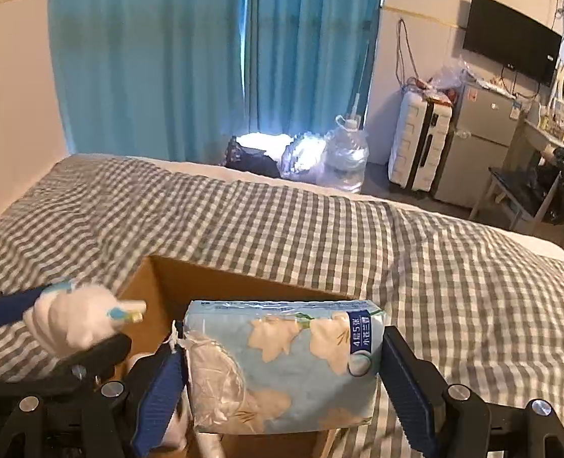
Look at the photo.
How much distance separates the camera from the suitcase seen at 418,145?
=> 1.665 m
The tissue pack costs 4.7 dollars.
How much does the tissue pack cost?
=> 4.7 dollars
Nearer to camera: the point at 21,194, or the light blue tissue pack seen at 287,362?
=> The light blue tissue pack seen at 287,362
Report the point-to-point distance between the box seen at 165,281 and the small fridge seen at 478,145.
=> 1.897 m
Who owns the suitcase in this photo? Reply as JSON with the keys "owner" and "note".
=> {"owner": null, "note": "The photo does not show who owns it."}
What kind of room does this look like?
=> A bedroom
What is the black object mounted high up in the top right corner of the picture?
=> It is a flat-screen TV or monitor.
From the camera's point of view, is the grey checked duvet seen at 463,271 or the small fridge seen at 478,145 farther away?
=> The small fridge
